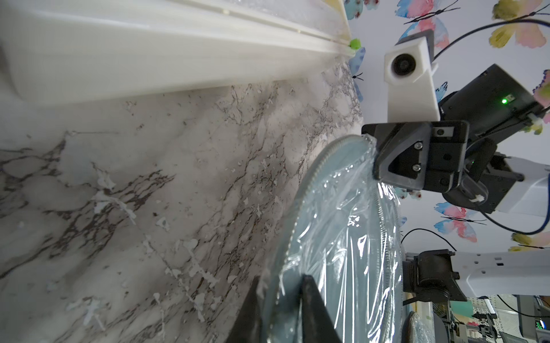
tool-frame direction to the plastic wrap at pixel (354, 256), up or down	Down
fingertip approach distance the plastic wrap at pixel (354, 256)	0.045 m
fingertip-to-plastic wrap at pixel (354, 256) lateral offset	Right: 0.060 m
